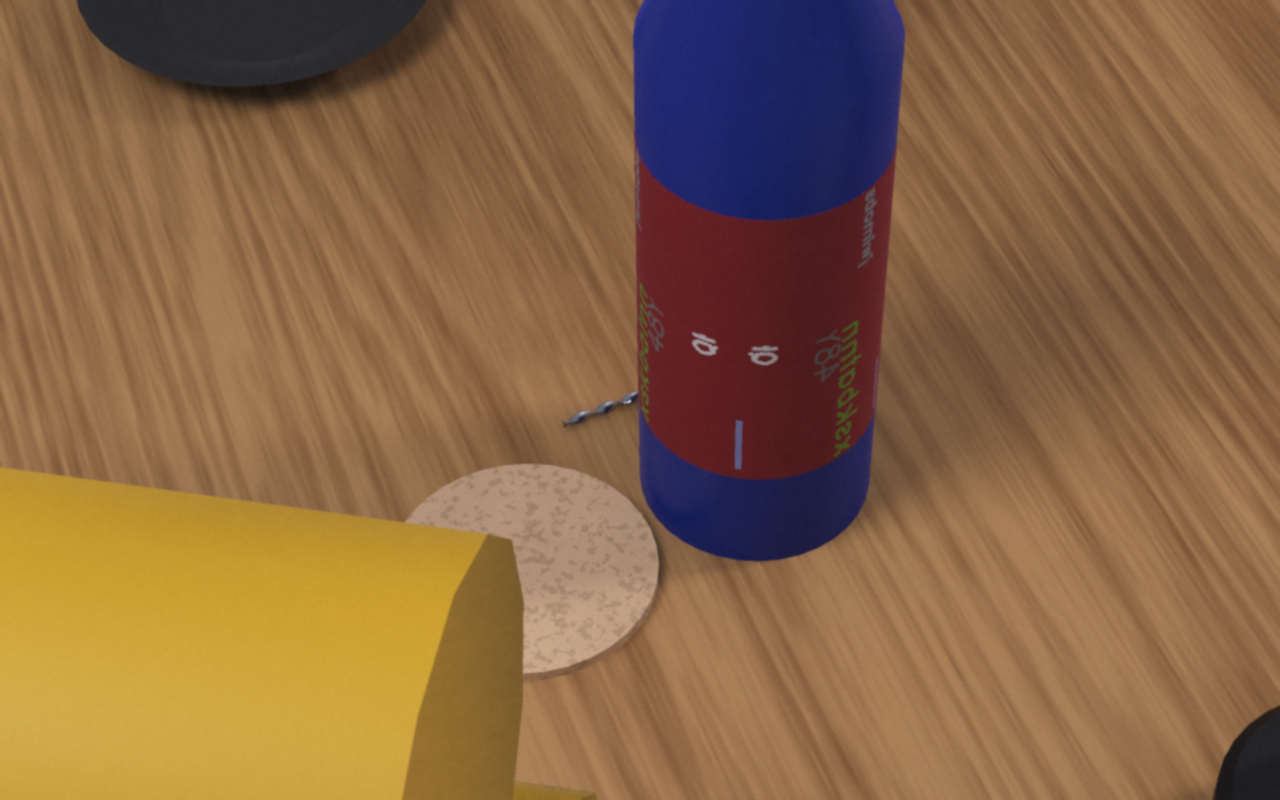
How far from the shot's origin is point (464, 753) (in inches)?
17.56

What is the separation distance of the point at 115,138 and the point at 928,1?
1.046 feet

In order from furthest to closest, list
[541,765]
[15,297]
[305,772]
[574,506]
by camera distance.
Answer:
[15,297] → [574,506] → [541,765] → [305,772]

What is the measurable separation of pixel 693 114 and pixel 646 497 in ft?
0.60

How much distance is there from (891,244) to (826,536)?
5.59 inches

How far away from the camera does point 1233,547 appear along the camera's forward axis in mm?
863

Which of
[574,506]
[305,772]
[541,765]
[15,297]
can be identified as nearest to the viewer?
[305,772]

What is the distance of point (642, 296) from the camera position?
810mm

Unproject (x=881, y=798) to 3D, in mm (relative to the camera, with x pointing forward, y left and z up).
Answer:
(798, -72, -119)

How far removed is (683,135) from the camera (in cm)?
73.9

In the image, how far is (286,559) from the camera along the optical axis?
42.7cm

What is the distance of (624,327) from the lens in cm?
93.2

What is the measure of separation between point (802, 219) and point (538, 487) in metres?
0.17

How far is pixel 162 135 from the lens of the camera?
100.3 cm

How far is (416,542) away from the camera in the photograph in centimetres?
43.6

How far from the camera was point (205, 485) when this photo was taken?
2.903 ft

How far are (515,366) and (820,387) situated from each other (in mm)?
150

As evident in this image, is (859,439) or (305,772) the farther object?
(859,439)

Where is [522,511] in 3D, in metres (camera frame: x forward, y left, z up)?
(0.870, 0.038, -0.036)

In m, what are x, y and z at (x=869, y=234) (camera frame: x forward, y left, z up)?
(0.774, -0.066, 0.048)

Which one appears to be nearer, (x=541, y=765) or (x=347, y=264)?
(x=541, y=765)

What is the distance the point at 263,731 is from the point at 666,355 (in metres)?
0.41

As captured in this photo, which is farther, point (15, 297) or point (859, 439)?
point (15, 297)
